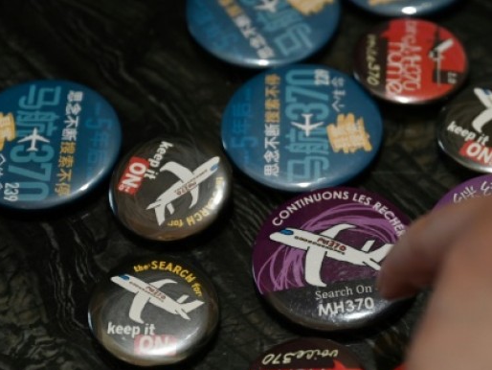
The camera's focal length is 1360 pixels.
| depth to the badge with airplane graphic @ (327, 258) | 46.5 centimeters. |
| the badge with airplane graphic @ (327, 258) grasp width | 5.2 centimeters. |
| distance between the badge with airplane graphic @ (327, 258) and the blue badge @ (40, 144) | 11.5 centimeters. |
